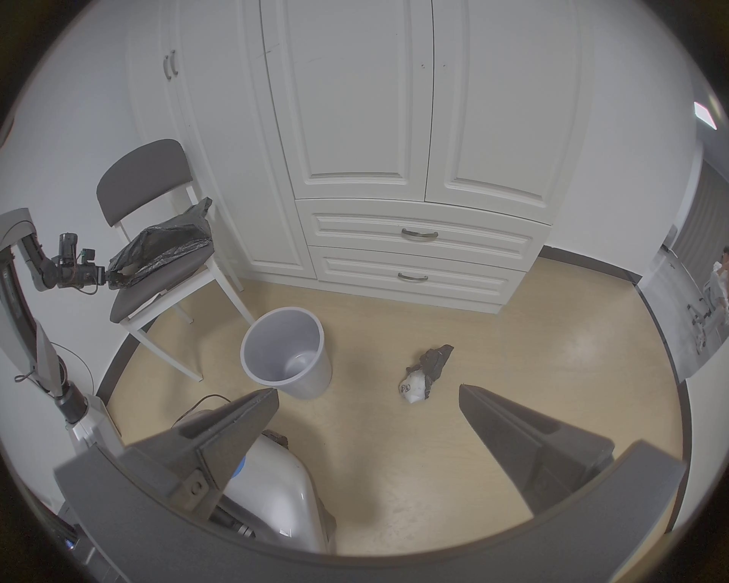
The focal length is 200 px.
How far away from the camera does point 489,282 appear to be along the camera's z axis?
2.085ft

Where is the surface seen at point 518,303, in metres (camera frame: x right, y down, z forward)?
(0.735, 0.050, 0.787)

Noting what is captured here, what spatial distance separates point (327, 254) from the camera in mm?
725

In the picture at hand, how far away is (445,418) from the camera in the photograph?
517 millimetres

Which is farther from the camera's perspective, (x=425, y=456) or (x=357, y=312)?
(x=357, y=312)

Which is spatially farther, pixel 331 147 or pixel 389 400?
pixel 389 400

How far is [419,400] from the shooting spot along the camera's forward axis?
56.4 cm

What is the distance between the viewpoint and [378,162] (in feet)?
1.470

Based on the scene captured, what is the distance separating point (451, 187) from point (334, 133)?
331 mm

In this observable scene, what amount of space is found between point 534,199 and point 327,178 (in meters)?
0.582

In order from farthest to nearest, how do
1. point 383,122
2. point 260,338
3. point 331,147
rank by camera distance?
1. point 260,338
2. point 331,147
3. point 383,122

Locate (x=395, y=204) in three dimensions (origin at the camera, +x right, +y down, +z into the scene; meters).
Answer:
(0.091, -0.246, 0.520)

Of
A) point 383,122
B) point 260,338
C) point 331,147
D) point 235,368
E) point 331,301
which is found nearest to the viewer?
point 383,122

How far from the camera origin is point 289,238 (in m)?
0.707

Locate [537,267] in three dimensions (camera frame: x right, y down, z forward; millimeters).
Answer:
(1057, -152, 945)

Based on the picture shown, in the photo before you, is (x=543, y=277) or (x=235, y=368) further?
(x=543, y=277)

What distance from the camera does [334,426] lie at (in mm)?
525

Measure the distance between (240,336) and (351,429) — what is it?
23.35 inches

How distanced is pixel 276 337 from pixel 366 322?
0.350 m

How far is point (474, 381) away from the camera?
588 mm

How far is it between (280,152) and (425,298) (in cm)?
72.7

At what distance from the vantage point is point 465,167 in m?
0.401

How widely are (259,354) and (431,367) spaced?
0.511 meters
